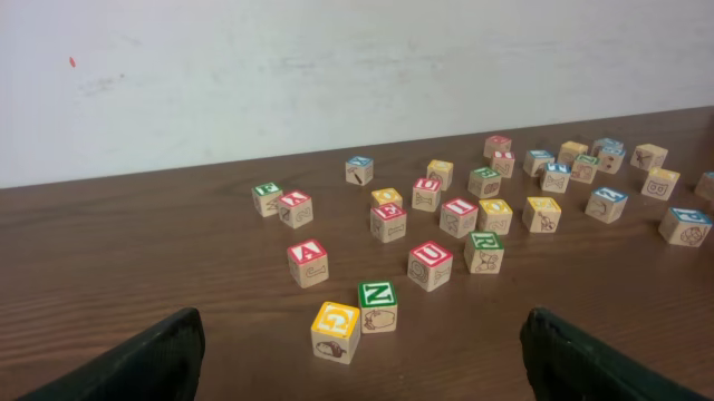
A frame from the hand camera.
The spot at (153, 154) lies at roughly 562 millimeters from the camera.
Of the spot at (438, 331) and the spot at (643, 191), the one farther from the camera is the spot at (643, 191).
Along the camera's viewing axis, the spot at (623, 216) is 439 millimeters out.
Along the camera's viewing axis, the spot at (40, 59) is 468 millimeters out.
Along the camera's viewing axis, the spot at (198, 204) is 481 millimeters out.
The spot at (538, 96) is at a depth of 691 millimeters.
Taking depth into account, the spot at (438, 331) and the spot at (40, 59) are 589 millimeters apart.
In the real scene, the spot at (153, 154) and the spot at (623, 216) are separated by 663 millimeters, point to point.
